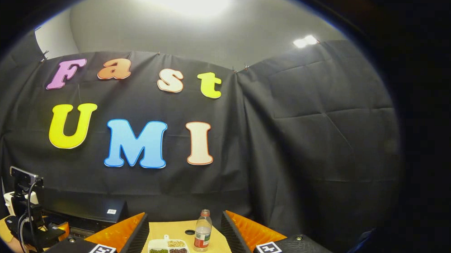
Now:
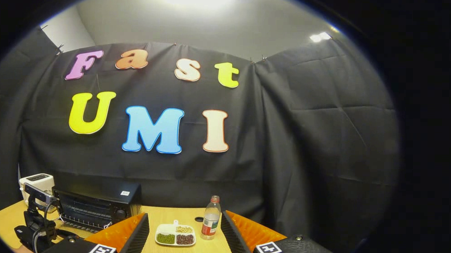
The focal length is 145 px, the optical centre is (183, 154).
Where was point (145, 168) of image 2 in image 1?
[129, 184]
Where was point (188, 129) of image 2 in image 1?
[172, 142]
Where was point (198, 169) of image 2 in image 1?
[184, 182]
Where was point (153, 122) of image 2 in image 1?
[136, 136]
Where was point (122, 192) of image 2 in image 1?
[108, 211]
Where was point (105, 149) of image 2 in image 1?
[87, 164]
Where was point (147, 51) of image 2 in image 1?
[131, 61]
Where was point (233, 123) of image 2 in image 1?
[217, 135]
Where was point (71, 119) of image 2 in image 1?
[51, 132]
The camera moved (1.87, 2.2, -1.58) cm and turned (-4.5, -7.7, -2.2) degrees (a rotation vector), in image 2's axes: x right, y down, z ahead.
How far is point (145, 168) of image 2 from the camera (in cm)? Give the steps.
Same point in image 1: (129, 184)
Lens distortion: too large to triangulate
Depth ≈ 78.9 cm
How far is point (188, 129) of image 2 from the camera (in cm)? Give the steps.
Same point in image 1: (172, 142)
Lens distortion: small
With the camera's turn undone = (172, 142) rotated by (4.5, 7.7, 2.2) degrees = (192, 130)
Parallax in x = 192 - 188 = 4 px, too small to triangulate
Depth ≈ 83.5 cm
